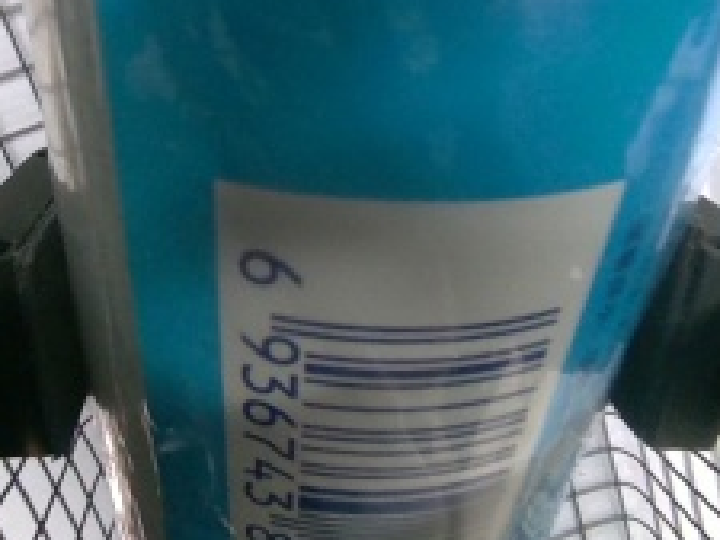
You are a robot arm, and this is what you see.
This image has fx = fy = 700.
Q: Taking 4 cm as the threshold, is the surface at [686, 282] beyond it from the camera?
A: Yep
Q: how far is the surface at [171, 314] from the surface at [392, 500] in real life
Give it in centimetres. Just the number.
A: 3.1
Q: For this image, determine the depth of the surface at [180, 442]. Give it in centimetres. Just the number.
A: 7.4
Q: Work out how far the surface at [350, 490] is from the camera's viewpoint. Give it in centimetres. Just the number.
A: 7.4
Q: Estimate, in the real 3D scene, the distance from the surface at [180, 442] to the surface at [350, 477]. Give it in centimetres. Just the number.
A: 1.8
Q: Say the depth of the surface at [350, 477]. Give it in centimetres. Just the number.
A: 7.3
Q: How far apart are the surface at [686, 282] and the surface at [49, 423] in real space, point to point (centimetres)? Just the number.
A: 7.7
